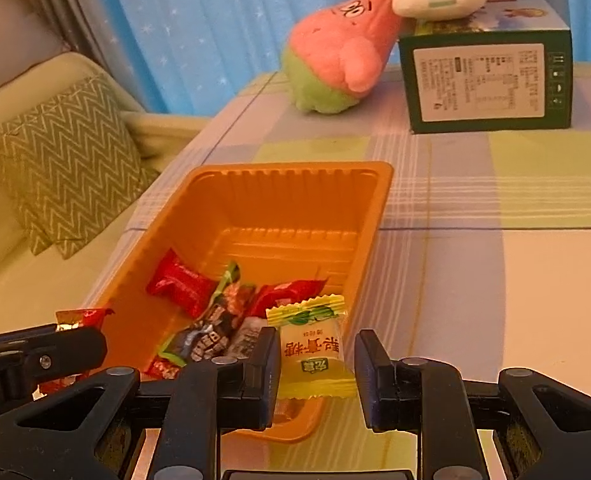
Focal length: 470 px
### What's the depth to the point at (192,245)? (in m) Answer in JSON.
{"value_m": 0.470}

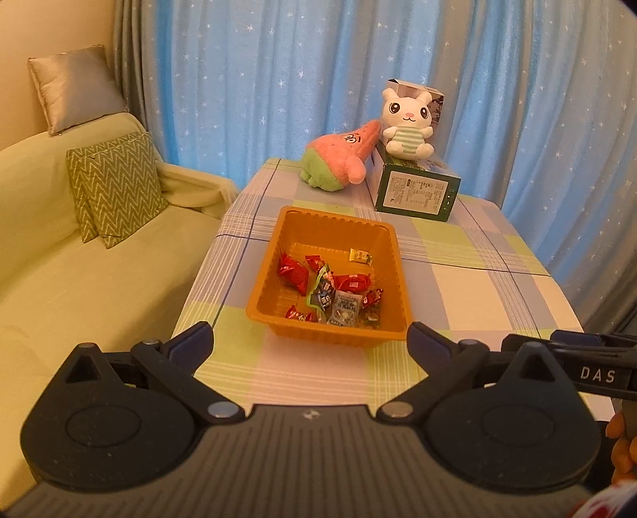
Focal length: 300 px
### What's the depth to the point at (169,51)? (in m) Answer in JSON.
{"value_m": 1.014}

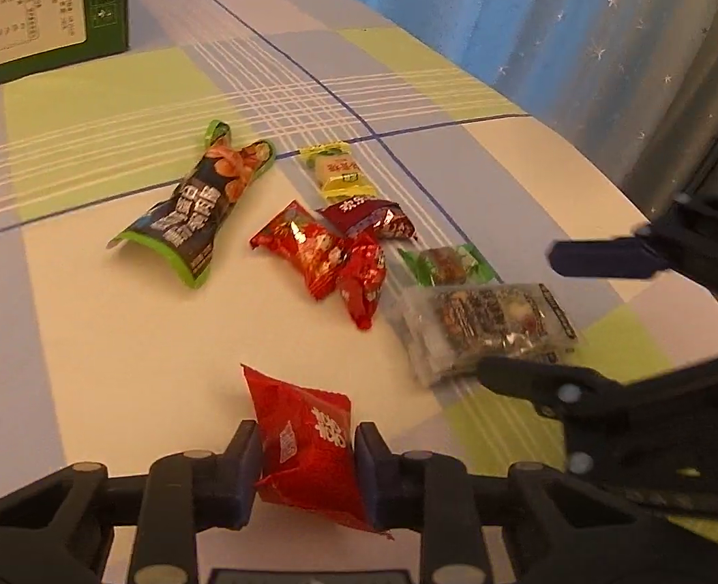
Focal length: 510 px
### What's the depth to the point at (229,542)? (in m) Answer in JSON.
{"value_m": 0.154}

